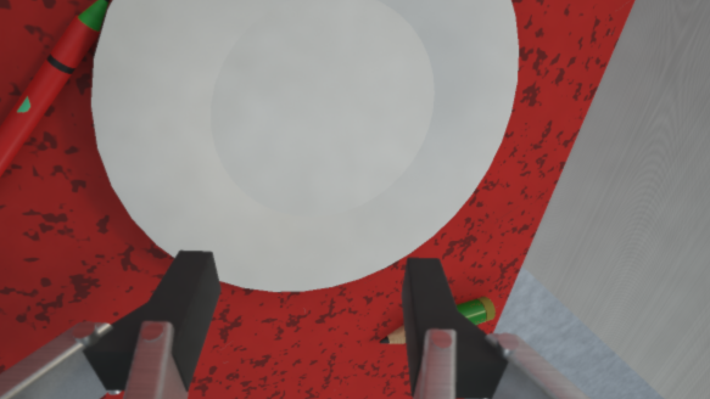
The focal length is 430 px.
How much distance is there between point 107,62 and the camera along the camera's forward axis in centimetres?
14.7

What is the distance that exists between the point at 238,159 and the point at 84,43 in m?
0.07

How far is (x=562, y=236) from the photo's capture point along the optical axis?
705mm

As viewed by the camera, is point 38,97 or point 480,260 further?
point 480,260

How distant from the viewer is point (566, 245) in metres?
0.70

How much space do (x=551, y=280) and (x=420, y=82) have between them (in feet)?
2.08

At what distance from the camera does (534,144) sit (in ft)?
0.87

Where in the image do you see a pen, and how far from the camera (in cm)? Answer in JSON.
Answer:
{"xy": [35, 100], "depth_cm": 15.0}

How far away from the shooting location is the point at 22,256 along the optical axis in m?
0.18

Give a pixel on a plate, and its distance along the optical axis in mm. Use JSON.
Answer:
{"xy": [301, 116], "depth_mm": 195}

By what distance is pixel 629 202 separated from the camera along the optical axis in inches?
23.57

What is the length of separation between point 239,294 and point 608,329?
0.61 metres

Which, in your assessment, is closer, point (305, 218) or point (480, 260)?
point (305, 218)

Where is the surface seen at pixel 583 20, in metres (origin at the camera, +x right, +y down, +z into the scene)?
(0.122, -0.096, 0.231)

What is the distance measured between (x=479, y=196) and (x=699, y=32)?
0.45m

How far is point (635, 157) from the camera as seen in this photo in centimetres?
58.7

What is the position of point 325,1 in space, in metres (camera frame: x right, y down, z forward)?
(-0.012, -0.079, 0.173)

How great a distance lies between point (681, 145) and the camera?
53.3 centimetres

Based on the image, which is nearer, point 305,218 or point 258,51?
point 258,51
